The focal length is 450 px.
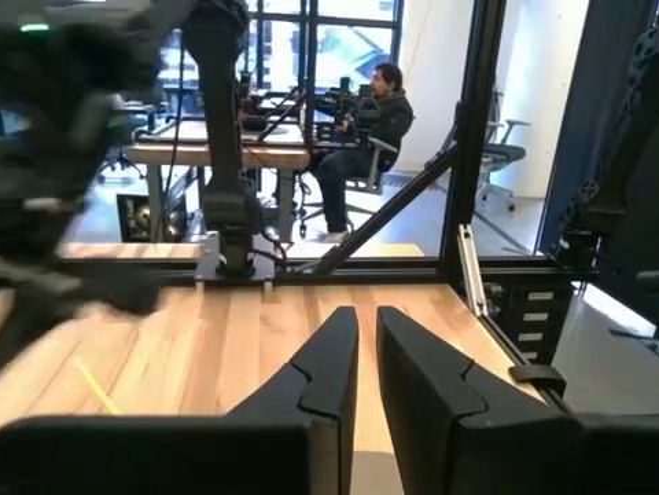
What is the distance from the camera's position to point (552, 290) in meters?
0.774

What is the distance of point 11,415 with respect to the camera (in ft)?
1.405

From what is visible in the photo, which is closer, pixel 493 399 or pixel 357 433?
pixel 493 399

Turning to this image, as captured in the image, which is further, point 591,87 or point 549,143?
point 549,143

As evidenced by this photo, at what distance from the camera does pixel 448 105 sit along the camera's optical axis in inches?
153.92

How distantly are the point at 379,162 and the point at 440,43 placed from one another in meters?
1.416

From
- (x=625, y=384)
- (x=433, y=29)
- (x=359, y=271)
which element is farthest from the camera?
(x=433, y=29)

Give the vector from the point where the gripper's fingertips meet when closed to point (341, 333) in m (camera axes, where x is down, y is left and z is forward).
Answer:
(-0.003, 0.008, -0.021)

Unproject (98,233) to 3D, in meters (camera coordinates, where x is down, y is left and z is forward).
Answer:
(-0.103, 1.645, 3.144)

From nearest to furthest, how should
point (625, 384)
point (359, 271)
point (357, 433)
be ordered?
point (357, 433), point (359, 271), point (625, 384)

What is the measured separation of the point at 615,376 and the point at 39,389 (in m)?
2.112

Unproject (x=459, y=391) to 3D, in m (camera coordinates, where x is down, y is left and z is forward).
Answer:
(0.021, -0.019, 0.065)

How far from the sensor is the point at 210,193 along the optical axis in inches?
25.09

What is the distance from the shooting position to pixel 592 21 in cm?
244.5

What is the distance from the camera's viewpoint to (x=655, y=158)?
209.5 centimetres

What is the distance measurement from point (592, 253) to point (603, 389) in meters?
1.334

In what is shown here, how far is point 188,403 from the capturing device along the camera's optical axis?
45.7cm

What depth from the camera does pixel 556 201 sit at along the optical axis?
2.698 metres

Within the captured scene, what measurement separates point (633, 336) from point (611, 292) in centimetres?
28.5

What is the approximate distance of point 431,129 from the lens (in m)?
3.909

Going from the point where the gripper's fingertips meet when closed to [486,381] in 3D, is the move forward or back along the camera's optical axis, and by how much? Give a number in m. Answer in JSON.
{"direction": "back", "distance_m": 0.042}

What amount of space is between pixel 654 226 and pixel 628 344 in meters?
0.579

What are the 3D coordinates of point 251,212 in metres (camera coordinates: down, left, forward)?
(-0.053, 0.118, 0.679)

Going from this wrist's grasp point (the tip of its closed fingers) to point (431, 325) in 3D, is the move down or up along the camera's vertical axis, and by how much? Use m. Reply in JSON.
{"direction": "down", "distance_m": 0.089}

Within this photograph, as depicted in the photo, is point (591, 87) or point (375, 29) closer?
point (591, 87)

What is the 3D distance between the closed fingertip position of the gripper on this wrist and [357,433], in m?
0.358

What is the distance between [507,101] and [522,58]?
33.9cm
